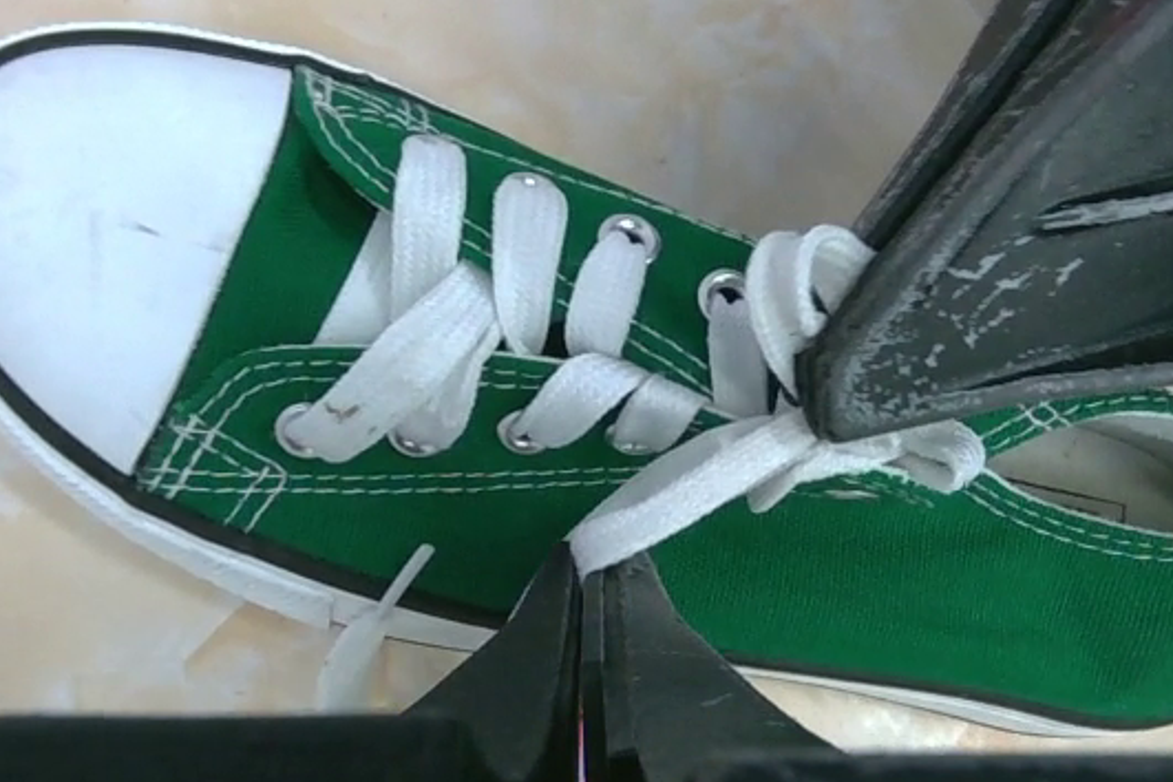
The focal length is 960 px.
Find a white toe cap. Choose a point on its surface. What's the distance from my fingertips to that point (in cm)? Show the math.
Where the fingertips would meet: at (598, 562), depth ≈ 14.9 cm
White toe cap: at (104, 144), depth ≈ 18.2 cm
Forward = object depth − fingertip depth = 18.2 − 14.9 = 3.3 cm
Right of the fingertips ≈ -9.5 cm
Down from the fingertips ≈ -7.6 cm
Straight-line distance = √(forward² + right² + down²) = √(3.3² + (-9.5)² + (-7.6)²) = 12.6 cm
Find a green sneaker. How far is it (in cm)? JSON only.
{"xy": [345, 339], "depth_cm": 16.2}
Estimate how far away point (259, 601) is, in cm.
17.1
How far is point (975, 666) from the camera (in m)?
0.168
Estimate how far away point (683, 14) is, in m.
0.218
